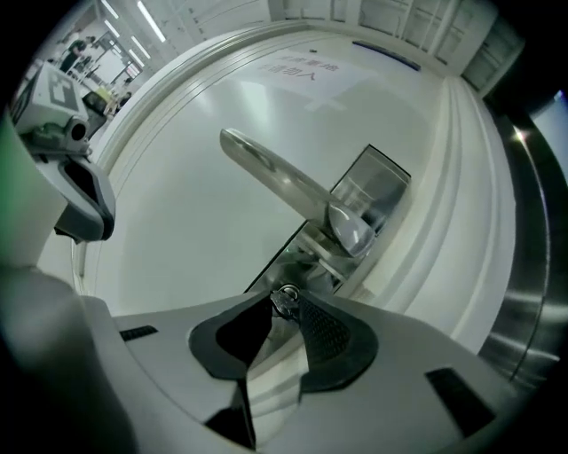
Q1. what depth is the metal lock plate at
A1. About 131 mm.

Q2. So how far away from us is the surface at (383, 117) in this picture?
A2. I'd say 150 mm.

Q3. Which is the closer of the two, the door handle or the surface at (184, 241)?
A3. The door handle is nearer the lens.

